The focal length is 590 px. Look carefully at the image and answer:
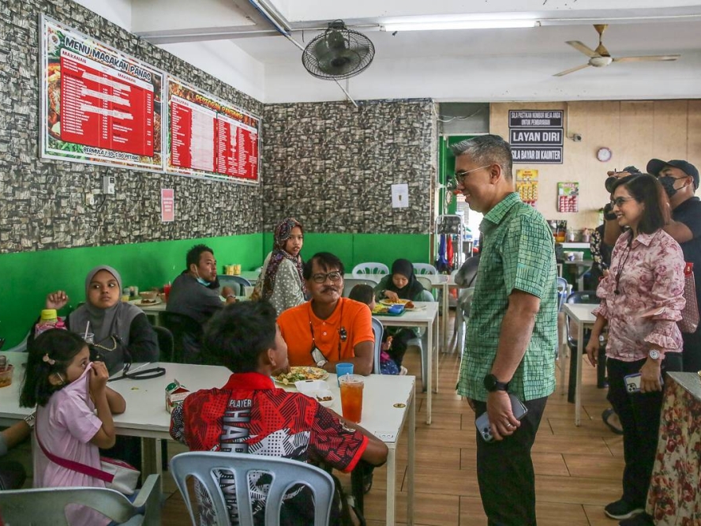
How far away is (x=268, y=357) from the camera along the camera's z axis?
1.63m

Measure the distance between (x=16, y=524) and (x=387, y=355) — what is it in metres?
2.61

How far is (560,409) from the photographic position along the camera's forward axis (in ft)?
14.2

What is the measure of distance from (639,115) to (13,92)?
8731 millimetres

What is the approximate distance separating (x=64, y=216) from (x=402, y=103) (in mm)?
4563

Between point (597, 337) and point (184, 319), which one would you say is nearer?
point (597, 337)

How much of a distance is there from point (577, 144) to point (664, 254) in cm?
753

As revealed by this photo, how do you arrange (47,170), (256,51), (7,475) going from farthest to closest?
1. (256,51)
2. (47,170)
3. (7,475)

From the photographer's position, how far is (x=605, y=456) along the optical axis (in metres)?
3.51

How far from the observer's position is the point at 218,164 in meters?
6.26

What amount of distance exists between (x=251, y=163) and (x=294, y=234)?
3.14 m

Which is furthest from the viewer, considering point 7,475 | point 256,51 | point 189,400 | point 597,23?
point 256,51

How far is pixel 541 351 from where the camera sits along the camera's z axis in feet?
6.20

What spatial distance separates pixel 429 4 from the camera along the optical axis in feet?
15.2

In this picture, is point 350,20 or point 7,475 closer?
point 7,475

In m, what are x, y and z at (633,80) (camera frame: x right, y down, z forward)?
(3.42, -2.21, 7.16)

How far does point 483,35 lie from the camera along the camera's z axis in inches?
251

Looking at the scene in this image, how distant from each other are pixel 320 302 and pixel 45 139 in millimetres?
2247

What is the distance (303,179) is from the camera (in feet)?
24.7

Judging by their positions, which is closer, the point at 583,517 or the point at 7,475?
the point at 7,475

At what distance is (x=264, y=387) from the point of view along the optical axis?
62.8 inches

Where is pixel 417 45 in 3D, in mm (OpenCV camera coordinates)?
(766, -2501, 6785)

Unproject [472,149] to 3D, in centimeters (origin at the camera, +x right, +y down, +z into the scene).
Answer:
(40, -37, 194)
